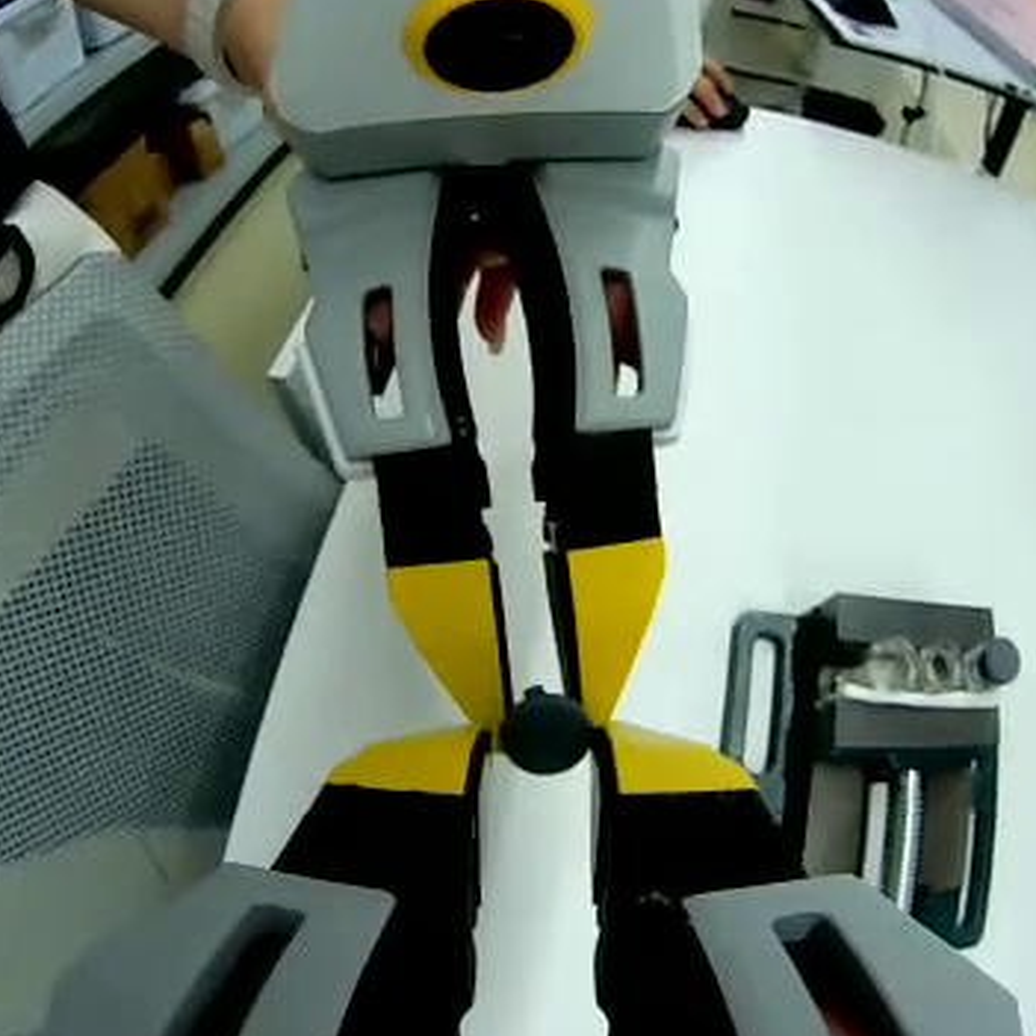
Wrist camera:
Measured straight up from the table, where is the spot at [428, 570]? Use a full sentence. The spot at [428, 570] is 138 mm above the table.
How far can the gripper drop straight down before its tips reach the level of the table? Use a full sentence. To bring its tips level with the table, the hand must descend 110 mm.
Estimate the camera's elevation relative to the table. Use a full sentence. The lens's height over the table is 248 mm.
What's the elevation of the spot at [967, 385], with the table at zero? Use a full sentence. Relative to the table, the height of the spot at [967, 385] is 0 mm.
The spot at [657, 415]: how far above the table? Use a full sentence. The spot at [657, 415] is 150 mm above the table.
